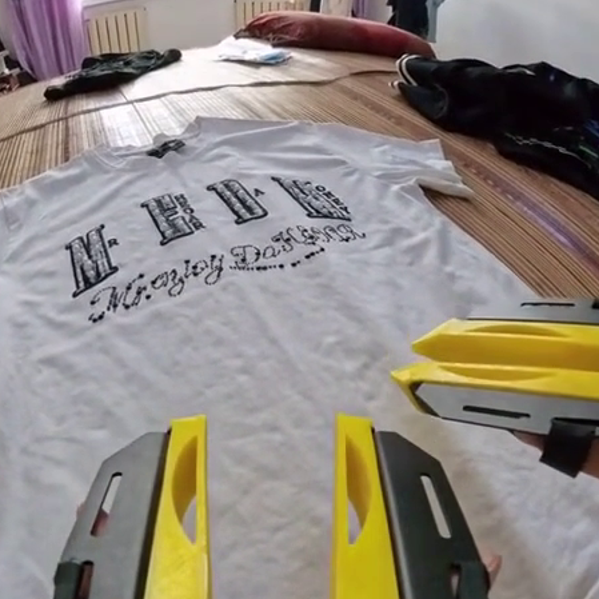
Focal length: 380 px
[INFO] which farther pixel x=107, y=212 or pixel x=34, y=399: Pixel x=107, y=212
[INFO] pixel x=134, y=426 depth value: 304 millimetres
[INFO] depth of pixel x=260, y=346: 383 millimetres
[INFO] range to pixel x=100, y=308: 415 millimetres
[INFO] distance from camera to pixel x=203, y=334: 389 millimetres
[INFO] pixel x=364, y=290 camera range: 465 millimetres
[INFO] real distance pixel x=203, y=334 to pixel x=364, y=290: 200 millimetres
